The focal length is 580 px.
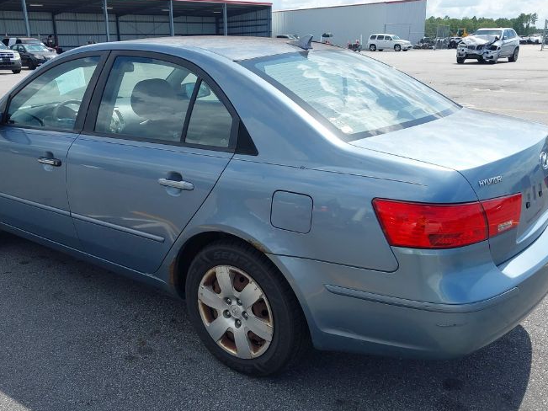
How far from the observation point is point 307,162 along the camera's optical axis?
2514 millimetres

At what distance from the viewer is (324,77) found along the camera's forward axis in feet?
10.3

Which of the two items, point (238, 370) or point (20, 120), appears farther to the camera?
point (20, 120)

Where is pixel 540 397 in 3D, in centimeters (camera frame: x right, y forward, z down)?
(125, 274, 90)

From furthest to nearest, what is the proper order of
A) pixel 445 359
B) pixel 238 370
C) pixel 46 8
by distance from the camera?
1. pixel 46 8
2. pixel 238 370
3. pixel 445 359

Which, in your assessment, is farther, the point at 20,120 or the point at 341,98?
the point at 20,120

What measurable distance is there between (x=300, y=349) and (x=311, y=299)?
344 mm

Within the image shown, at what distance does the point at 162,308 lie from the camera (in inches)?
144

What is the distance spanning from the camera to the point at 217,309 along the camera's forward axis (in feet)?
9.56

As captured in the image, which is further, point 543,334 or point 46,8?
point 46,8

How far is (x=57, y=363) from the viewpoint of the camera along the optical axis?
3.02 metres

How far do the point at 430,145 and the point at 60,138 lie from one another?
223 centimetres

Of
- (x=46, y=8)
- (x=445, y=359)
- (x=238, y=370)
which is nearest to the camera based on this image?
(x=445, y=359)

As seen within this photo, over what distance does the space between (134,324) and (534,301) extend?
219 cm

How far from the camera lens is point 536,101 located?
46.2ft

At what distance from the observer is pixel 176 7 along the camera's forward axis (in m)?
56.1

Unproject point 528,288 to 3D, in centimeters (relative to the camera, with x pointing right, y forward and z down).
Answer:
(109, 253, 36)

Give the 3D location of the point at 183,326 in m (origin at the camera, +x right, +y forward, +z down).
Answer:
(-0.55, 3.44, 0.73)

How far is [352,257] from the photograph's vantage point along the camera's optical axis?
2380 millimetres

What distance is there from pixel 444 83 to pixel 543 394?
1778cm

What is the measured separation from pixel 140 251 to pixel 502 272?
6.05 feet

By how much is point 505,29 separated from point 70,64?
31.4 metres

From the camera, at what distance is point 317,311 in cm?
254
